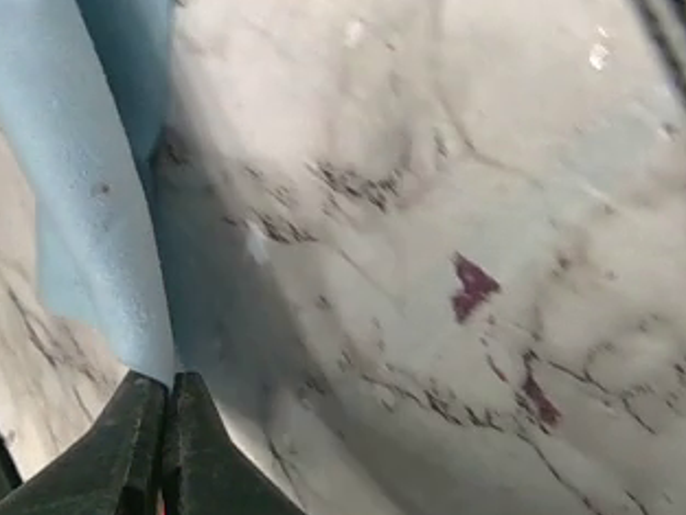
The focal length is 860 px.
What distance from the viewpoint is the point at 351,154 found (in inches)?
5.08

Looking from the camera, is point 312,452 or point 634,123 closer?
point 634,123

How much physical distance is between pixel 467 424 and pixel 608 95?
5.0 cm

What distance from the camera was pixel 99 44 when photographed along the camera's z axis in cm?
16.8

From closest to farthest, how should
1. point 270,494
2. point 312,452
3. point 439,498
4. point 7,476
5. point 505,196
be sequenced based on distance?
point 270,494 < point 505,196 < point 439,498 < point 312,452 < point 7,476

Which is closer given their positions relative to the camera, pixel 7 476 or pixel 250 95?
pixel 250 95

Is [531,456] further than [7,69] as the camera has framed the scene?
No

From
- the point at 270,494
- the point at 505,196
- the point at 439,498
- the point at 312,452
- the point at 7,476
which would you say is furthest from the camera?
the point at 7,476

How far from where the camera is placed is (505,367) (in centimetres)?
11.8

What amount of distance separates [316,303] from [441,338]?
0.026m

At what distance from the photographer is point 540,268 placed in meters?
0.110

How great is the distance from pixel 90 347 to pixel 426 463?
11.0 cm

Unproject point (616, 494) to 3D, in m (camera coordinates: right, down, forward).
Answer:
(0.033, 0.029, 0.110)

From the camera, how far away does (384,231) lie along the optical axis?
0.128 m

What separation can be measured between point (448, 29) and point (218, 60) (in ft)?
0.162

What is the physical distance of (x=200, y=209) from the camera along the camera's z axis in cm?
16.1

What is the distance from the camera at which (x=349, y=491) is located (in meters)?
0.149

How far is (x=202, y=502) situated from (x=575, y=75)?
0.062 meters

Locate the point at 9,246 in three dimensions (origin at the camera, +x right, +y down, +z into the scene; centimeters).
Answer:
(-9.6, -0.3, 23.8)

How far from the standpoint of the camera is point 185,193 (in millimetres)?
164

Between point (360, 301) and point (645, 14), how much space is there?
59mm

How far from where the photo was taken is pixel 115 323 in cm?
15.4

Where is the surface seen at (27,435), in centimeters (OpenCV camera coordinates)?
(-10.1, 5.7, 26.5)
